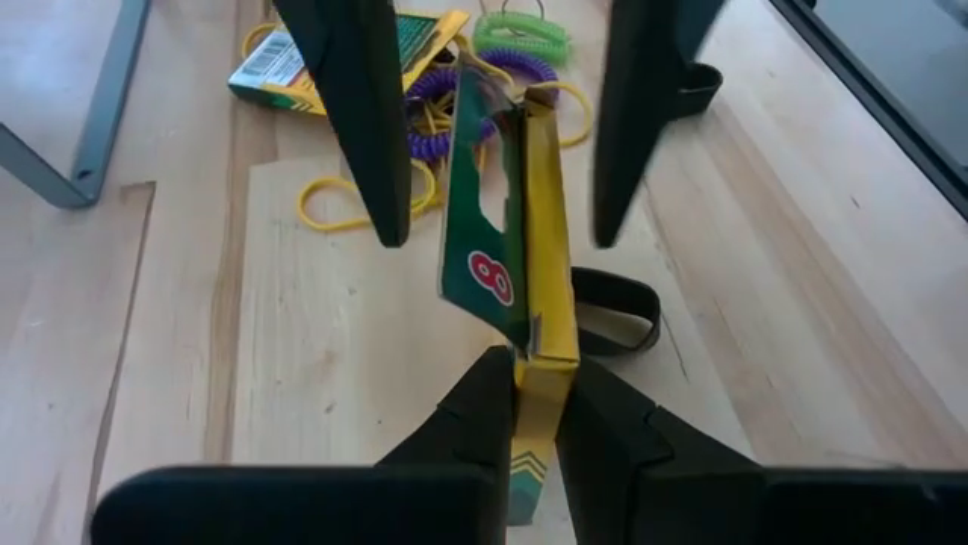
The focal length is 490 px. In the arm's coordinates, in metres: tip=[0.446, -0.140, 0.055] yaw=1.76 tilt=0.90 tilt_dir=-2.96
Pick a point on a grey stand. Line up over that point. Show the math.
Grey stand: at (71, 191)
Spot straight below the gripper: (533, 362)
Error right in the image ≈ -0.192 m
Error up in the image ≈ 0.101 m
Image right, in the arm's axes = (cos(yaw), sin(yaw)) = (cos(1.76), sin(1.76)) = (-0.188, 0.982)
Image up, in the arm's axes = (-sin(yaw), cos(yaw)) = (-0.982, -0.188)
Move = error right × image right + error up × image up = -0.192 × (-0.188, 0.982) + 0.101 × (-0.982, -0.188) = (-0.063, -0.208) m
New position = tip + move = (0.446, -0.140) + (-0.063, -0.208) = (0.383, -0.348) m
Length of the move = √((-0.063)² + (-0.208)²) = 0.217 m
Lined up already (within 0.02 m)? 0.217 ≥ 0.02, so no
